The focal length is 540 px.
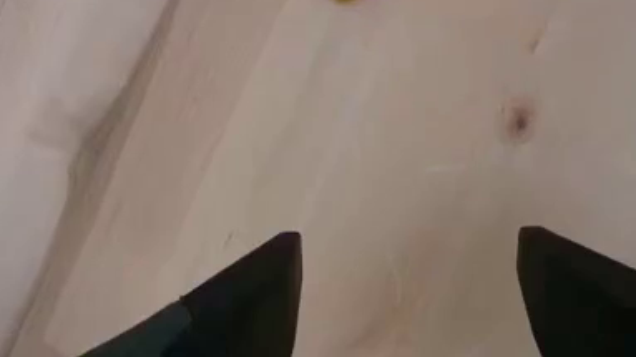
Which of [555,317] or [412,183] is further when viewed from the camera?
[412,183]

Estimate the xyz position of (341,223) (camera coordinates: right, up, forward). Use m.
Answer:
(0.008, -0.015, 0.179)

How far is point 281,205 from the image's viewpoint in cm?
18.7

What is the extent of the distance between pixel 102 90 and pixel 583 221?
181 mm

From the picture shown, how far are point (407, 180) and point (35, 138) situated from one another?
0.500 feet

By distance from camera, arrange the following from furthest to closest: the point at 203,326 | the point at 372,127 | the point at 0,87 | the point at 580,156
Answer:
the point at 0,87, the point at 372,127, the point at 580,156, the point at 203,326

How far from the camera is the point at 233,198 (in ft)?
0.633

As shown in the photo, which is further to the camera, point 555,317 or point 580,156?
point 580,156

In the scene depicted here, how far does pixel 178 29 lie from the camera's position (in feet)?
0.680

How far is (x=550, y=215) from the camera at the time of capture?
157 millimetres

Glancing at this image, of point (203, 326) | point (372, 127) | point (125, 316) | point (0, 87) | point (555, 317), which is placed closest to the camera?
point (203, 326)

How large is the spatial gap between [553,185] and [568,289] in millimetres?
83

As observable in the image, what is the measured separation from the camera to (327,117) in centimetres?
18.4

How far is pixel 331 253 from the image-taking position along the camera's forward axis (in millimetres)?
179

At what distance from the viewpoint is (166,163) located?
0.667 feet

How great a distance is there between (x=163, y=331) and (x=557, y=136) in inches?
5.26

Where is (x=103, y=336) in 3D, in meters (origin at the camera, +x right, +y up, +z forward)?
(-0.078, -0.058, 0.206)

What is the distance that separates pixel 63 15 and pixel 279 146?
0.113 metres

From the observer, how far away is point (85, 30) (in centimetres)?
22.2

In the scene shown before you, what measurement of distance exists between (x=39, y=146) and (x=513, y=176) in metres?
0.183

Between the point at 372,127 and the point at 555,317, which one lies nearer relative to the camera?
the point at 555,317

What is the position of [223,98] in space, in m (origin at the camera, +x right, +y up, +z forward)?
(-0.034, 0.029, 0.198)

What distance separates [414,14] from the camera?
17.7 cm
